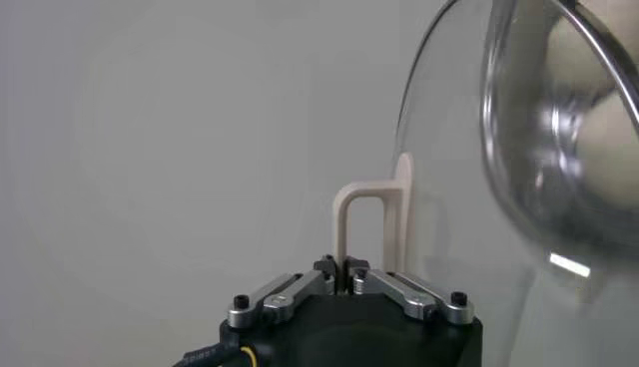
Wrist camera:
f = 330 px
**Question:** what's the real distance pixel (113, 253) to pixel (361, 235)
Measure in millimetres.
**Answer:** 439 millimetres

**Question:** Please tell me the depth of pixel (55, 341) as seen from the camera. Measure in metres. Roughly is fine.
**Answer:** 0.62 metres

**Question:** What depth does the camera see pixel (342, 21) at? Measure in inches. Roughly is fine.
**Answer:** 19 inches

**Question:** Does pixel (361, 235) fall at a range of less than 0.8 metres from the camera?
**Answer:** yes

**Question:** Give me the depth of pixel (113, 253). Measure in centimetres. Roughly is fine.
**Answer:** 58 centimetres

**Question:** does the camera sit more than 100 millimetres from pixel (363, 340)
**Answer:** yes

